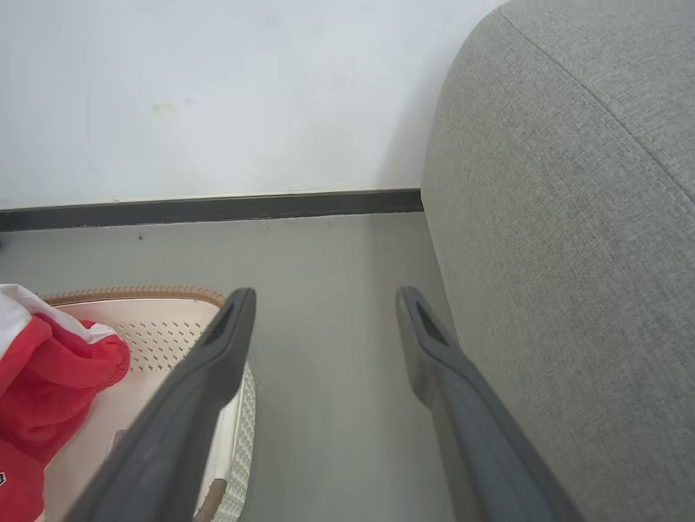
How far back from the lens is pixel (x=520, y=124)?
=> 9.6 in.
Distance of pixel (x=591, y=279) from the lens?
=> 6.6 in.
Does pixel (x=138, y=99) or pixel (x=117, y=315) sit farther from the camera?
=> Pixel (x=138, y=99).
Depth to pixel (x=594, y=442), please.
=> 6.0 in.
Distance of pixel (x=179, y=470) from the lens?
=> 2.4 in.
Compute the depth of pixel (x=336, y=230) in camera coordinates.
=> 23.9 in.
